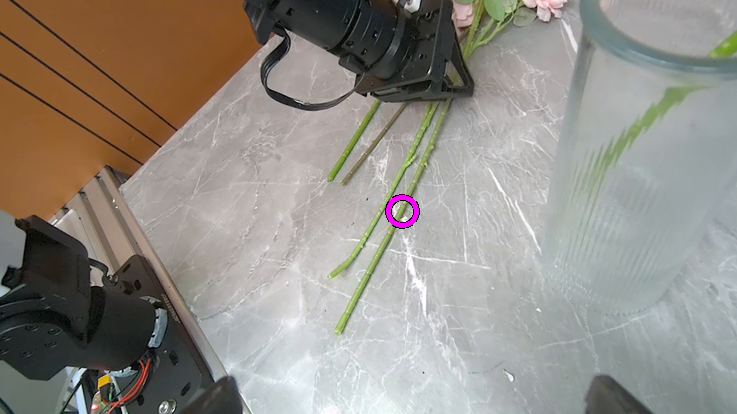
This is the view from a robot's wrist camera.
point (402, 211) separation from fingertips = 241 millimetres.
